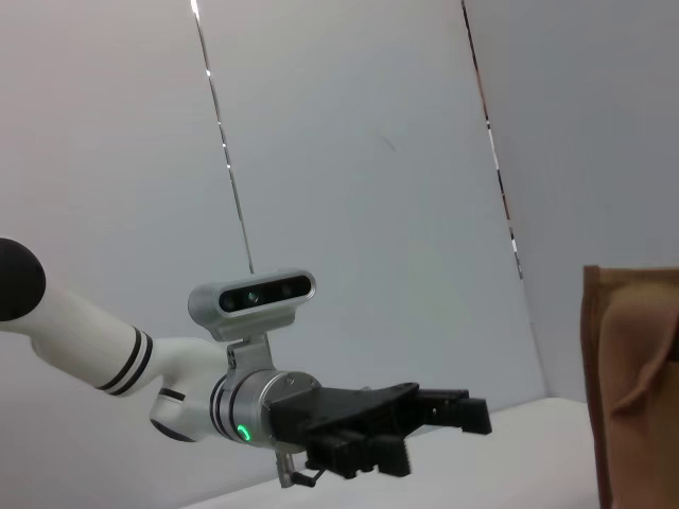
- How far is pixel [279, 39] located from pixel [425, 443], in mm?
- 577 mm
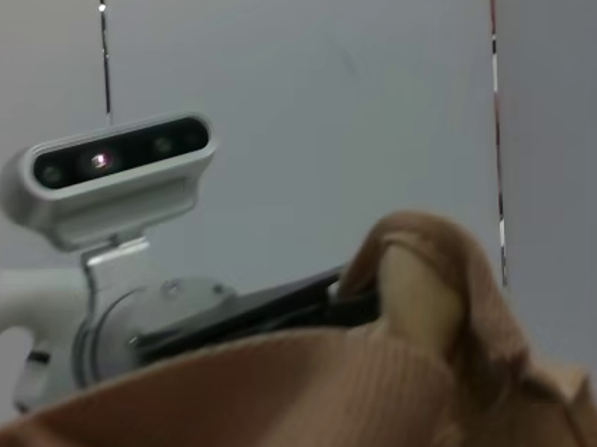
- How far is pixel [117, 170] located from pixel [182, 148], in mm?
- 28 mm
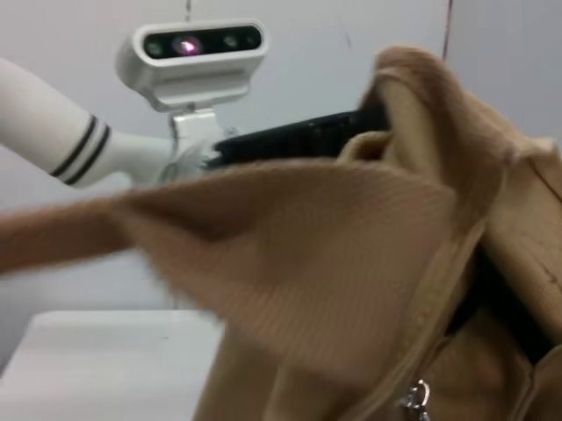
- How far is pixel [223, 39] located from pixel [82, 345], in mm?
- 445 mm
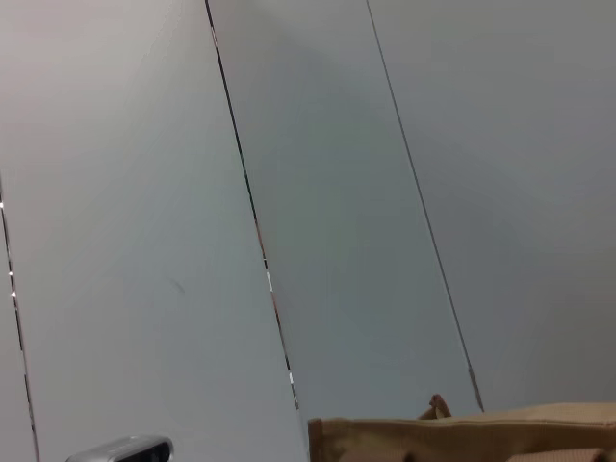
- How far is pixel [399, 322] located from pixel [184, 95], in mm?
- 561 mm
